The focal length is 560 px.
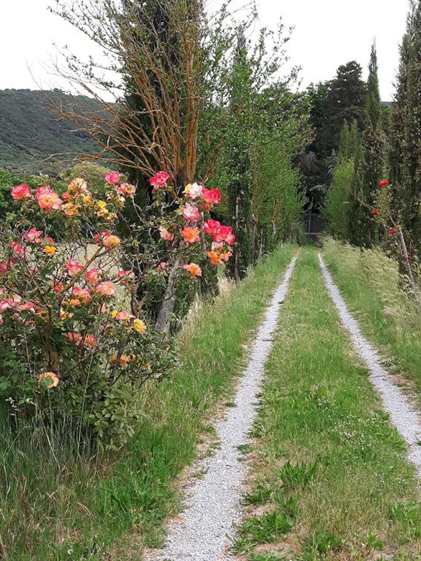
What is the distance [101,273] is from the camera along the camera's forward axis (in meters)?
3.90

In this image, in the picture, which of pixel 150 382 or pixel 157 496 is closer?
pixel 157 496

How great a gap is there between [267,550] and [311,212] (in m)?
44.9

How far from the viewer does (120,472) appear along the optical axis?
3748 millimetres

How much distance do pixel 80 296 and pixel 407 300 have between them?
7.67m

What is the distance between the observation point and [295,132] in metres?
16.8

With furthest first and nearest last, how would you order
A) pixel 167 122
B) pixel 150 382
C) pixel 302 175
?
pixel 302 175 > pixel 167 122 > pixel 150 382

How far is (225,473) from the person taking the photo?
4106 millimetres

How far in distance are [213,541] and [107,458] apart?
104 cm

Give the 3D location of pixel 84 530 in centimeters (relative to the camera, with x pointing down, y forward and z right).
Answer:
(139, 304, -70)

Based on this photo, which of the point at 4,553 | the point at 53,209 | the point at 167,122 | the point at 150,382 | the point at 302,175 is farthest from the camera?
the point at 302,175

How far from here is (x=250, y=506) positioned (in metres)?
3.56

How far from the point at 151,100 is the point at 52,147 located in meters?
9.57

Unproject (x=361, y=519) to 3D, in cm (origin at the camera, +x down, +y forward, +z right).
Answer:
(140, 318, 88)

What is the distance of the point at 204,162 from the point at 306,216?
39204 mm

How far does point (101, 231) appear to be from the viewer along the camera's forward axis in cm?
422

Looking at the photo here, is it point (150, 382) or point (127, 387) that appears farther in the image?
point (150, 382)

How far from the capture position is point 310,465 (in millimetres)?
3906

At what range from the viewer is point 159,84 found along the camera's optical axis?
7281 millimetres

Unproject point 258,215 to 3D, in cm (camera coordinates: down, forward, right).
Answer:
(-212, 1902, 161)

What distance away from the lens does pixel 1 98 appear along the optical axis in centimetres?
4648

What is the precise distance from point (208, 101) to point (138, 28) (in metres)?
1.55
